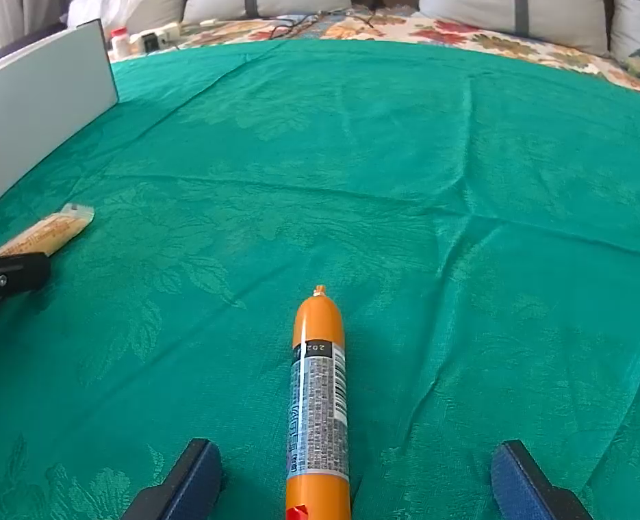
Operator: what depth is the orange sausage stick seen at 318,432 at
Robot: About 0.102 m from the camera.
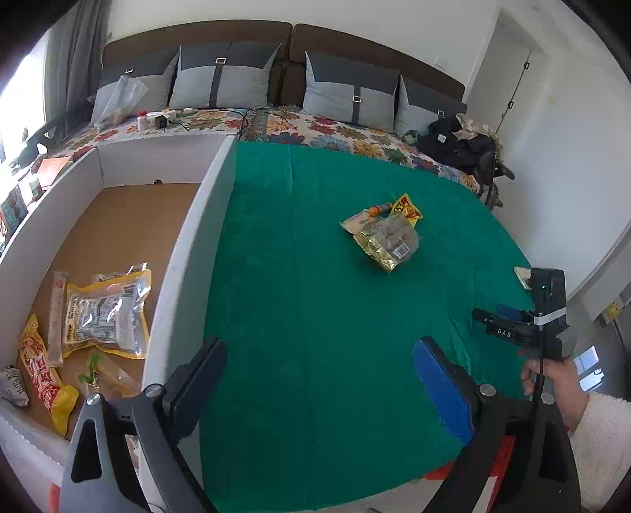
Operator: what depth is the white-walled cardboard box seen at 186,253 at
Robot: About 0.173 m from the camera.
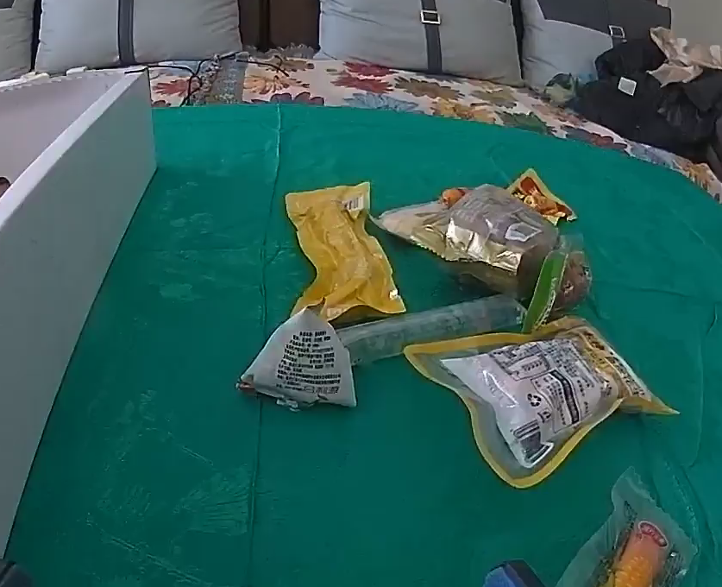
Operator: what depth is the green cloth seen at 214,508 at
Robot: About 0.199 m from the camera.
